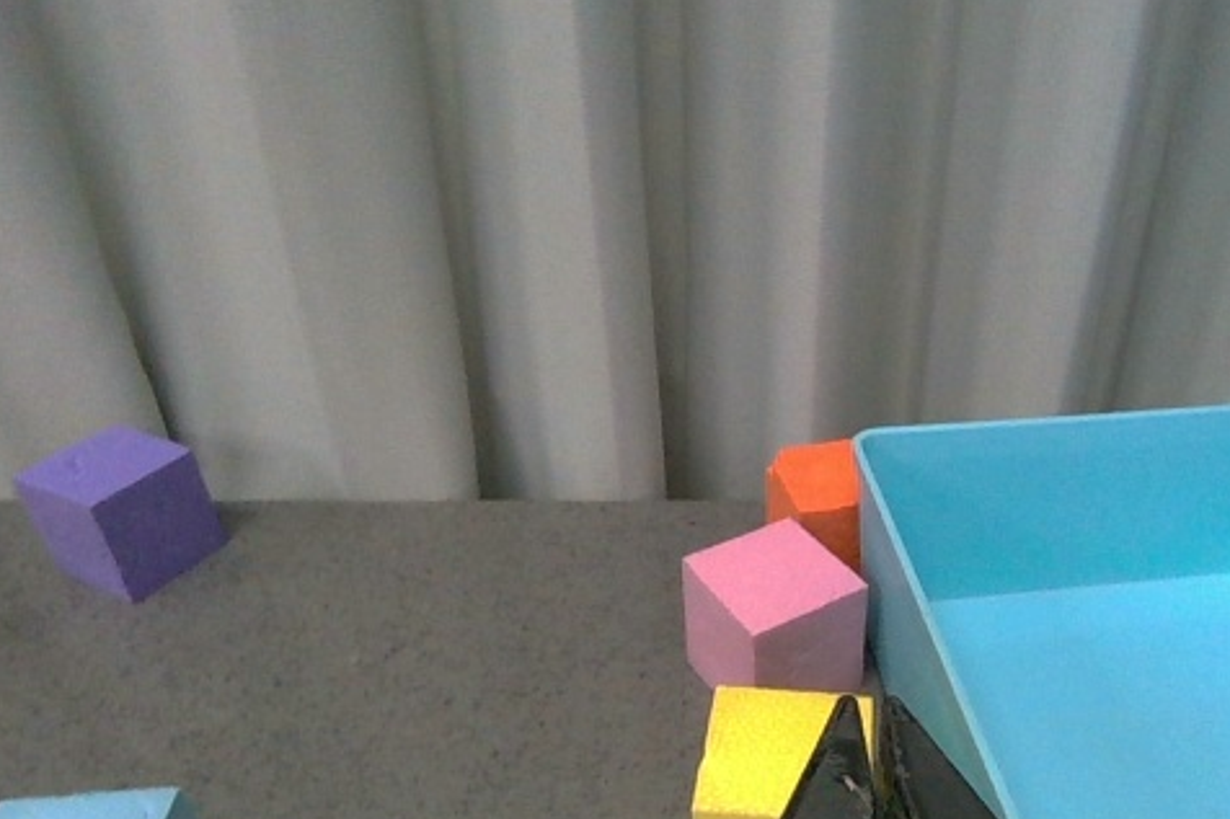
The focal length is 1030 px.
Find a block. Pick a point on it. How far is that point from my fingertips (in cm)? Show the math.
Where the fingertips would meet: at (839, 724), depth ≈ 10.0 cm
Block: at (117, 505), depth ≈ 50.4 cm
Forward = object depth - fingertip depth = 50.4 - 10.0 = 40.4 cm
Right of the fingertips ≈ -32.5 cm
Down from the fingertips ≈ -1.7 cm
Straight-line distance = √(forward² + right² + down²) = √(40.4² + (-32.5)² + (-1.7)²) = 51.9 cm
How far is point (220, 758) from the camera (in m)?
0.440
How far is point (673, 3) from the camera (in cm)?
50.9
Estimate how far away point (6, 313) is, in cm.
52.7
